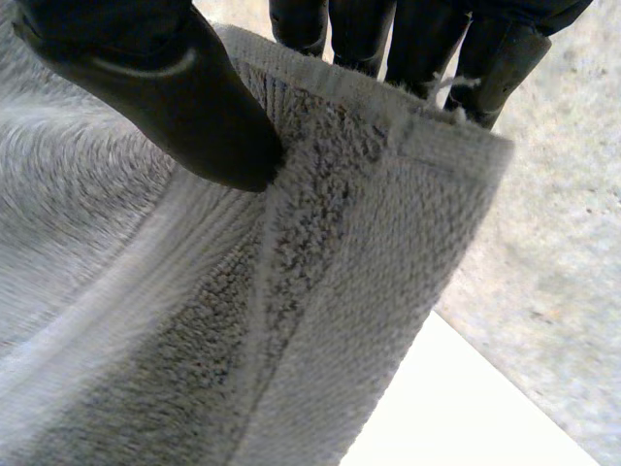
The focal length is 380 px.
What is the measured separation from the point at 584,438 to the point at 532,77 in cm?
52.2

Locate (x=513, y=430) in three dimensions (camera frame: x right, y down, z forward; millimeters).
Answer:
(280, 272, 513)

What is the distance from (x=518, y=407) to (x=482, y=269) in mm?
204

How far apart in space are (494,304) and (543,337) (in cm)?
7.9

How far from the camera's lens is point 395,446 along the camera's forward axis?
1.354ft

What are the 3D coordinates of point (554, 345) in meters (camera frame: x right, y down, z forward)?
(0.362, 0.169, 0.554)

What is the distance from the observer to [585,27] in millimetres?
490

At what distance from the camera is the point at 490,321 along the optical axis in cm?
59.6

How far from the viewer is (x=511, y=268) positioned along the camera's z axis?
57.1 cm

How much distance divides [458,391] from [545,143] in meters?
0.365

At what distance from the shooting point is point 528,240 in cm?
55.5

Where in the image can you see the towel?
(291,291)

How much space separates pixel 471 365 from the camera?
57.4 cm

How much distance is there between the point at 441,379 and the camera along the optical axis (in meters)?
0.524

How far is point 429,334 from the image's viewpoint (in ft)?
1.930
